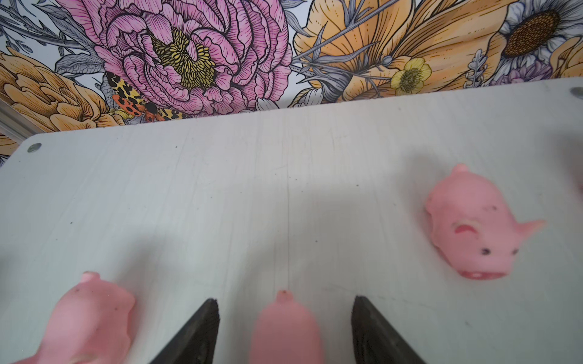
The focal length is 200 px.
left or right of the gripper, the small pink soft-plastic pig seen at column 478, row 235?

Right, that's it.

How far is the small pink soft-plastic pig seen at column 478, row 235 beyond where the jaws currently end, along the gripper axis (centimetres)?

It's 0.7 centimetres.

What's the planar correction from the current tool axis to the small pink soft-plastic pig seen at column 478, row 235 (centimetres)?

It's 8.3 centimetres to the right and 3.3 centimetres up.

